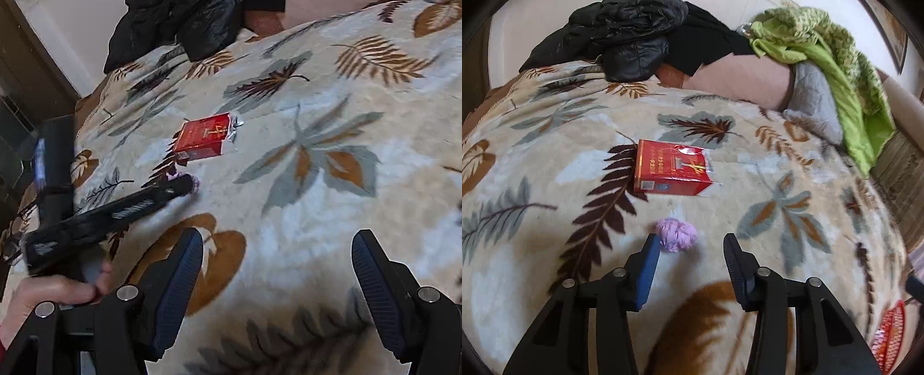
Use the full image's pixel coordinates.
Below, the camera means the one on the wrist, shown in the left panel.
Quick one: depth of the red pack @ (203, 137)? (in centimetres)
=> 38.2 centimetres
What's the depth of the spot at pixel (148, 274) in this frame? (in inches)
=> 3.9 inches
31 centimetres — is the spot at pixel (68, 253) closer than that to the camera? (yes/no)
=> yes
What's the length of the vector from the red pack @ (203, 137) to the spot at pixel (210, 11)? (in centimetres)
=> 37.8 centimetres
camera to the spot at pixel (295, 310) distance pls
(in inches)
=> 7.9 inches
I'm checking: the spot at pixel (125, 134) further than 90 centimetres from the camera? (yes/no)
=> no
